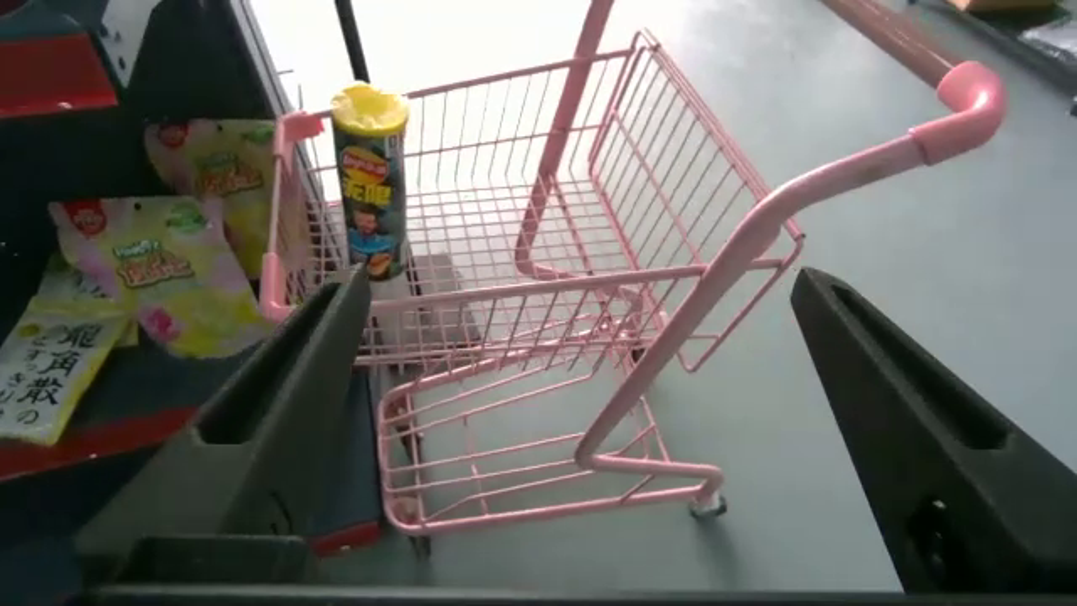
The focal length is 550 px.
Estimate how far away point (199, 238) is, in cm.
57.1
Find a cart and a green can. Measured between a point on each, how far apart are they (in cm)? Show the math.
Cart: at (791, 194), depth ≈ 40.1 cm
Green can: at (371, 177), depth ≈ 52.2 cm
Offset across the image ≈ 34.4 cm
Depth offset = 52.2 − 40.1 = 12.1 cm
Distance = √(offset across the image² + depth offset²) = √(34.4² + 12.1²) = 36.5 cm
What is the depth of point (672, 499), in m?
0.979
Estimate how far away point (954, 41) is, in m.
2.287
